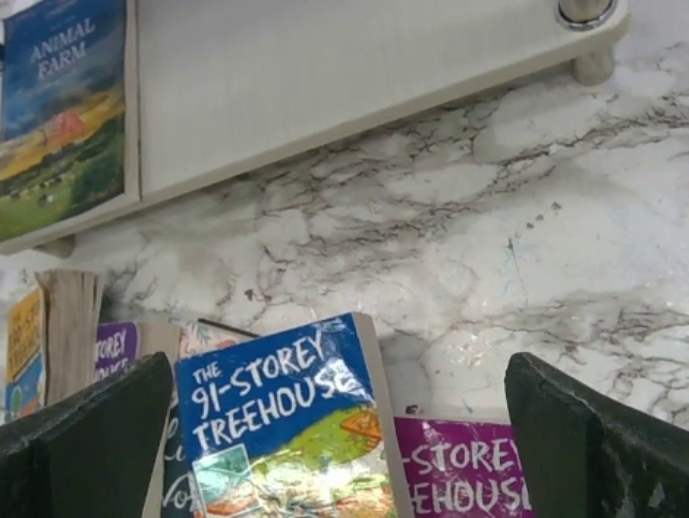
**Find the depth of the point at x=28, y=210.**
I'd estimate 45.1 cm.

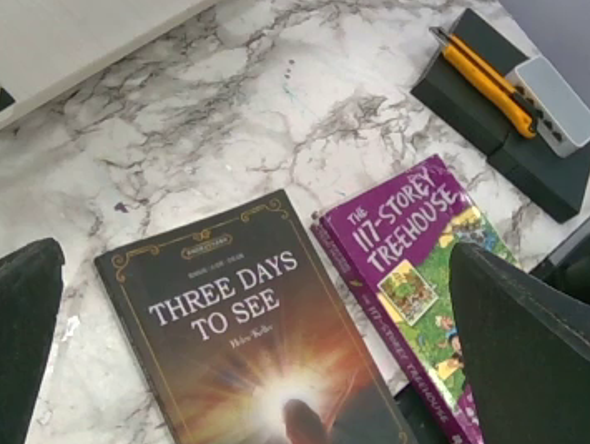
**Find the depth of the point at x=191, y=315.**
I'd estimate 41.8 cm.

